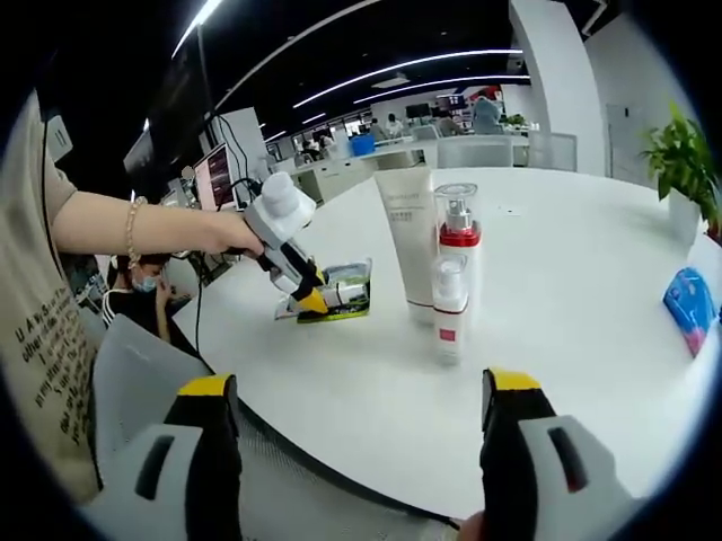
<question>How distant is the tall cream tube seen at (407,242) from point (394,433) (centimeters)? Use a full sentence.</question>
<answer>The real-world distance between point (394,433) and the tall cream tube seen at (407,242) is approximately 18.7 centimeters.</answer>
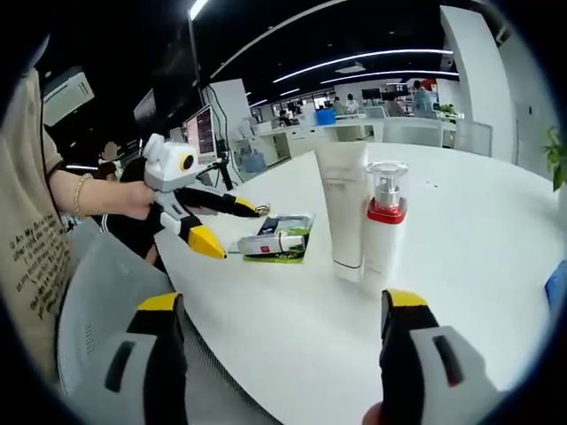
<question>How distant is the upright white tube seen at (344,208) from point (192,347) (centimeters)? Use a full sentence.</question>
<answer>The real-world distance between point (192,347) and the upright white tube seen at (344,208) is approximately 27.9 centimeters.</answer>
